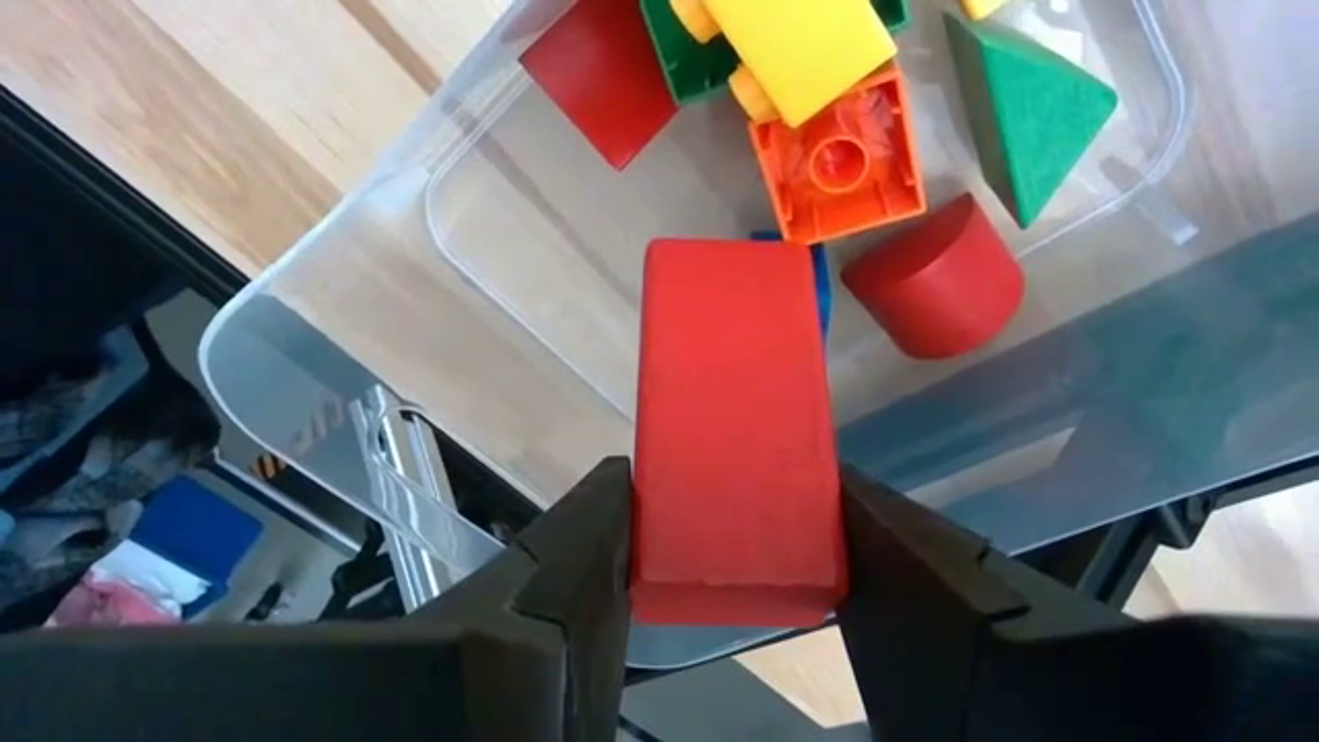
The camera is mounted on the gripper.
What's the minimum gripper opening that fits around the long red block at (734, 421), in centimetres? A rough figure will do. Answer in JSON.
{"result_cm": 3}
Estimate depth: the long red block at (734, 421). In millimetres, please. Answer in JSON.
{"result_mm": 97}
